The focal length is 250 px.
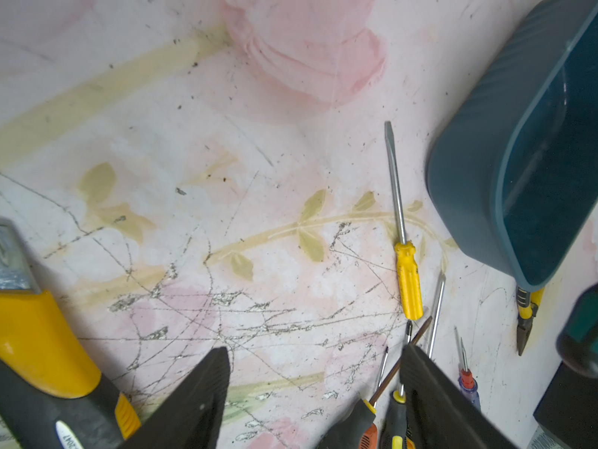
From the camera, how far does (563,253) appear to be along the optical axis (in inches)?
8.56

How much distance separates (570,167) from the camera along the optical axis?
0.25 m

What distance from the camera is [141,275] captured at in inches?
5.47

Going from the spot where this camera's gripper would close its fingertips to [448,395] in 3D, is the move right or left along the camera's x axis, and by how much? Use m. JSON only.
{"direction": "right", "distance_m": 0.034}

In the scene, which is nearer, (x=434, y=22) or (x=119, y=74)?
(x=119, y=74)

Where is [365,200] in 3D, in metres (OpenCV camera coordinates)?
(0.052, -0.018, 0.190)

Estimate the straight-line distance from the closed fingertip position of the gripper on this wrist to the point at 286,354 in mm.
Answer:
106

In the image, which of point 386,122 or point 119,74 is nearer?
point 119,74

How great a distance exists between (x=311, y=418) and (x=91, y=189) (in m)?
0.22

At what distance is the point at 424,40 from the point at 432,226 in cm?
14.4

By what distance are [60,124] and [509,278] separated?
1.485ft

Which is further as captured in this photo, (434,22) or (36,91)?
(434,22)

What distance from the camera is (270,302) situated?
0.17m

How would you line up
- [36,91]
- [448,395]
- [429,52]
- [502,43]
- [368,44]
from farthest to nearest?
[502,43], [429,52], [368,44], [36,91], [448,395]

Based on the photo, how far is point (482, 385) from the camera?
35.7 cm

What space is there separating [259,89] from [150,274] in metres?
0.11

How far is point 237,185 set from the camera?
14.8 centimetres

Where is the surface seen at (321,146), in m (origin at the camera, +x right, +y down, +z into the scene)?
(0.016, -0.049, 0.165)

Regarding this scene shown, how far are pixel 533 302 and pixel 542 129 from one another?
0.771ft

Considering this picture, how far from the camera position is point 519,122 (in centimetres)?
14.1

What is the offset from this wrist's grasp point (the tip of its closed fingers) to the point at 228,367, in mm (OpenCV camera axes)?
(-34, 4, 6)

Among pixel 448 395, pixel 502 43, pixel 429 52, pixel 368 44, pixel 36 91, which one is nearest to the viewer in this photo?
pixel 448 395

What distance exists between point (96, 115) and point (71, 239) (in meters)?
0.05

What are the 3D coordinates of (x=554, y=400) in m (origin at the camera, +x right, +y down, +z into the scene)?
(0.525, 0.337, 0.487)

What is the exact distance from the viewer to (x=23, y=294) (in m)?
0.11

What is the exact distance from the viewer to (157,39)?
119 millimetres

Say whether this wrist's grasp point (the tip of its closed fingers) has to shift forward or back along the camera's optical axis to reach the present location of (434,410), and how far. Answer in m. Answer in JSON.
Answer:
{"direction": "back", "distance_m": 0.025}
